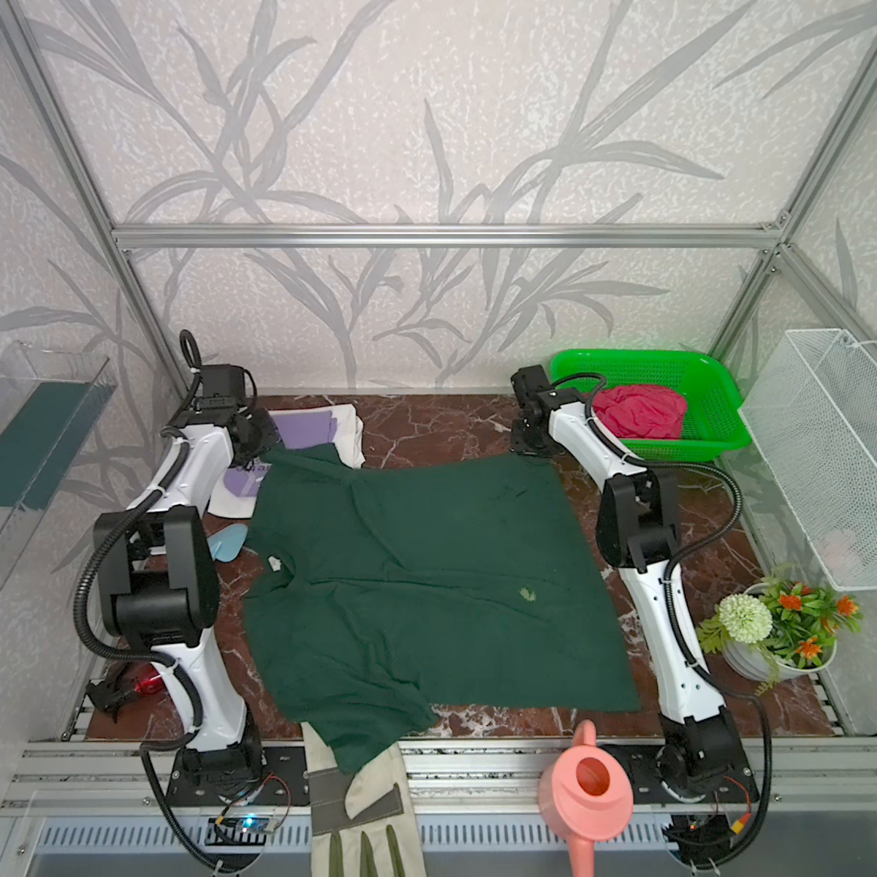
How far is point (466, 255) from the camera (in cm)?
103.2
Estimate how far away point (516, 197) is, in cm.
94.8
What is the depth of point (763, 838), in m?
0.705
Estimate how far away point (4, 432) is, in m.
0.735
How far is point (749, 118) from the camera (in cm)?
84.9
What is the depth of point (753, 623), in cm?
73.4
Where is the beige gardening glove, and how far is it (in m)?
(365, 822), 0.711 m
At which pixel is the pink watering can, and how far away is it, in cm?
(585, 794), 63.5 cm
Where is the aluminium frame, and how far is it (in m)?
(806, 777), 0.766 m
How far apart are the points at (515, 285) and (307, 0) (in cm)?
57.2
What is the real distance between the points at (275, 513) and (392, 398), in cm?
38.8
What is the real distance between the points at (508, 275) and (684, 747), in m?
0.825
